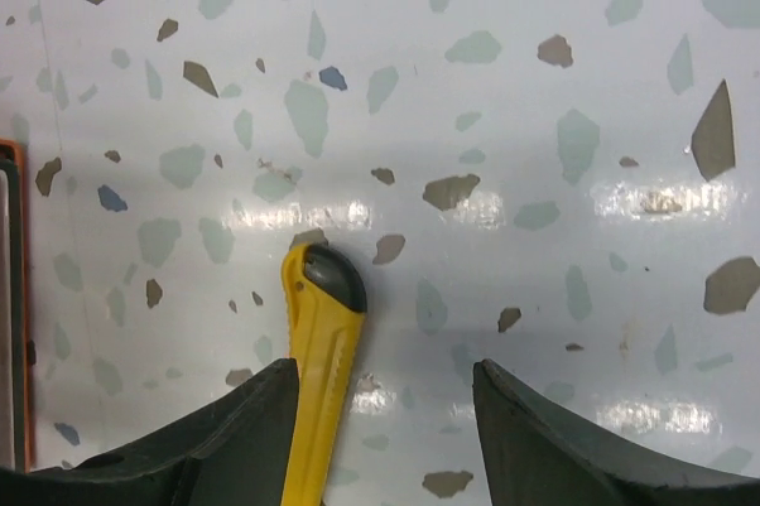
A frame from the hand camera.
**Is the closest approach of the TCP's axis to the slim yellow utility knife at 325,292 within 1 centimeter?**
nope

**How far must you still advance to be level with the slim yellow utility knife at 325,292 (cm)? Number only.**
3.3

